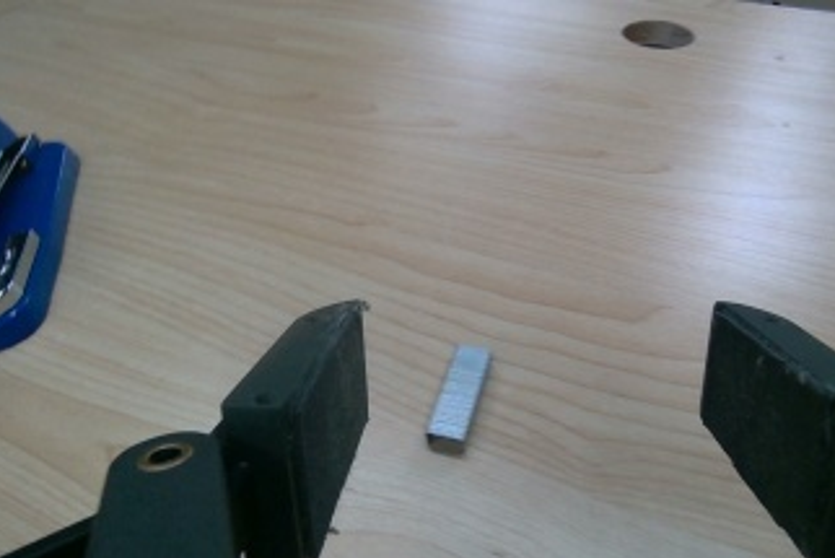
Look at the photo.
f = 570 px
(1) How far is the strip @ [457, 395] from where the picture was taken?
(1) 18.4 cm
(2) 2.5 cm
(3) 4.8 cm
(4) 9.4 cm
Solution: (1) 18.4 cm
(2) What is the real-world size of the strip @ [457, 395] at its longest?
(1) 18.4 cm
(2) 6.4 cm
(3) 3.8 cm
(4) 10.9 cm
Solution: (3) 3.8 cm
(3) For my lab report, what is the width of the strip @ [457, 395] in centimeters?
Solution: 1.4 cm
